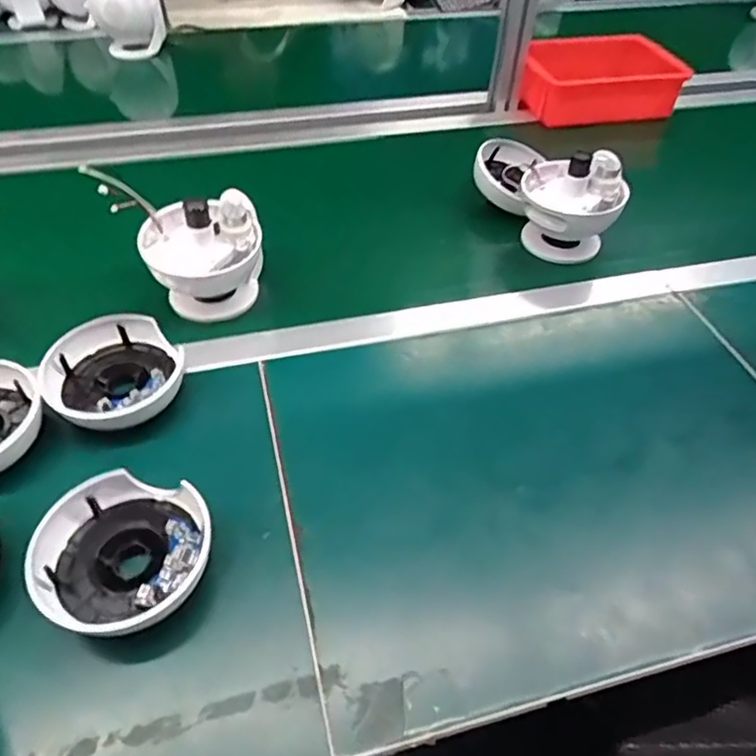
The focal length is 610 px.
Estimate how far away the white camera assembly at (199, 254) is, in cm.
63.4
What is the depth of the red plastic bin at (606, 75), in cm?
102.6
